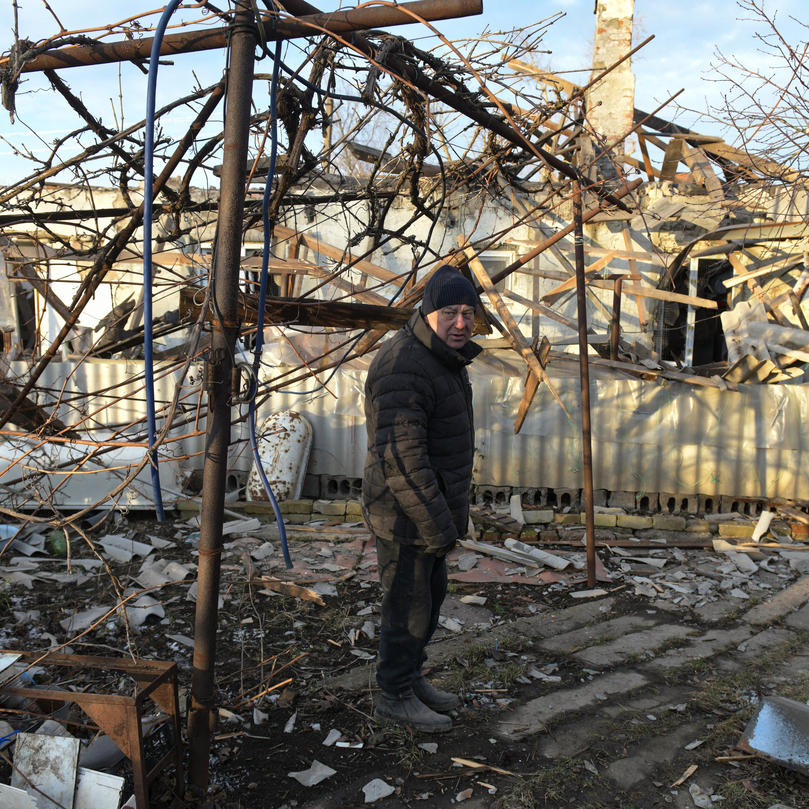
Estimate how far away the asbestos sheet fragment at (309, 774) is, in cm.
293.9
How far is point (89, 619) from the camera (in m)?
4.570
